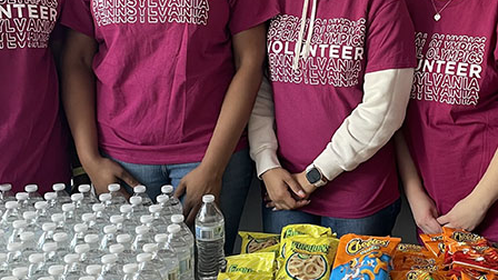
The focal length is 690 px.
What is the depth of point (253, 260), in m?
1.820
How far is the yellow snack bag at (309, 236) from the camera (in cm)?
198.4
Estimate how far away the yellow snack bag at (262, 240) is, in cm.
200.8
